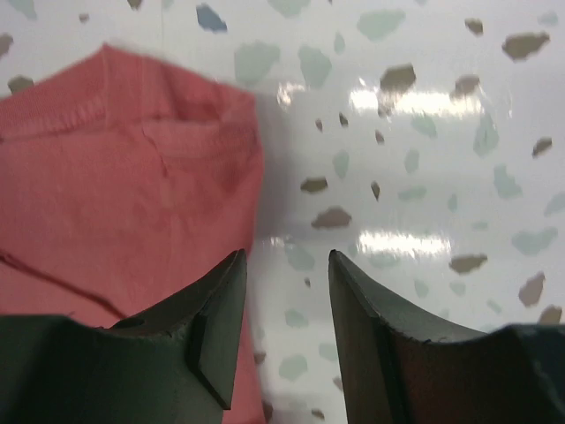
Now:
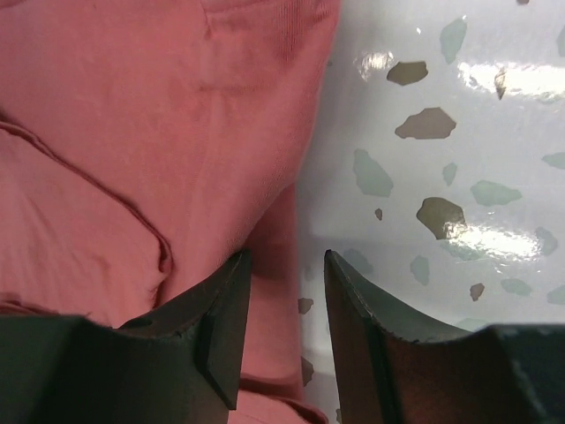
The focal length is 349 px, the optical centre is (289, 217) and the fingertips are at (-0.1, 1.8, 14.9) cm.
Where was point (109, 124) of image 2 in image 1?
[80, 239]
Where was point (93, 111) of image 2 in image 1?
[63, 230]
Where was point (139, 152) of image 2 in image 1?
[109, 260]
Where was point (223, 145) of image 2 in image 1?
[184, 251]
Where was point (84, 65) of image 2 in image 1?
[53, 194]
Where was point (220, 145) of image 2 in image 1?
[181, 251]
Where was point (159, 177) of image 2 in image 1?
[129, 278]
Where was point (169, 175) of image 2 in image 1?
[139, 275]
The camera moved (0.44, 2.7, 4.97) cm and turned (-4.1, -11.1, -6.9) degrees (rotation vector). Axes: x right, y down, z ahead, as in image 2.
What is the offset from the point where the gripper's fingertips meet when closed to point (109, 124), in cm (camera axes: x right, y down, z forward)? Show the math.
Match in image 1: (80, 239)
Lens distortion: small
Without the rotation = (80, 239) rotated by (4.1, 11.1, 6.9) degrees = (163, 194)
Shift in y = 194 - 124 = 70 px
Pixels from centre = 194 - 217 = -23 px
Depth = (focal length · move down - pixels from centre · move ahead) / shift = (349 · 2.7 - (-23) · 4.97) / 70 = (942.3 - (-114.31)) / 70 = 1056.61 / 70 = 15.1 cm
Right of the camera = (x - centre x) · depth / focal length = (109 - 289) · 15.1 / 349 = -7.8 cm
Down from the camera = (y - centre y) · depth / focal length = (124 - 217) · 15.1 / 349 = -4.0 cm
From the fingertips = (right, down, depth) - fingertips = (-7.8, -4.0, 15.1) - (-0.1, 1.8, 14.9) = (-7.7, -5.8, 0.2) cm
Would closing now pinch that exact spot? no
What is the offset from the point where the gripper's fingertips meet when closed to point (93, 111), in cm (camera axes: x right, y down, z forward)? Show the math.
Match in image 1: (63, 230)
Lens distortion: small
Without the rotation = (63, 230) rotated by (4.1, 11.1, 6.9) degrees = (150, 184)
Shift in y = 184 - 111 = 73 px
Pixels from centre = 184 - 217 = -33 px
Depth = (focal length · move down - pixels from centre · move ahead) / shift = (349 · 2.7 - (-33) · 4.97) / 73 = (942.3 - (-164.01)) / 73 = 1106.31 / 73 = 15.2 cm
Right of the camera ≈ -8.7 cm
Down from the camera ≈ -4.7 cm
From the fingertips = (right, down, depth) - fingertips = (-8.7, -4.7, 15.2) - (-0.1, 1.8, 14.9) = (-8.6, -6.5, 0.3) cm
Would closing now pinch that exact spot? no
